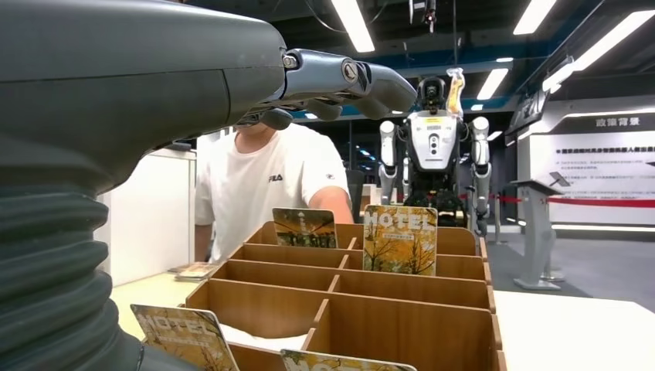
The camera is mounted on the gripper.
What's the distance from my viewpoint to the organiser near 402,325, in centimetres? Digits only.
20.1

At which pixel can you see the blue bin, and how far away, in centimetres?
Not in this picture

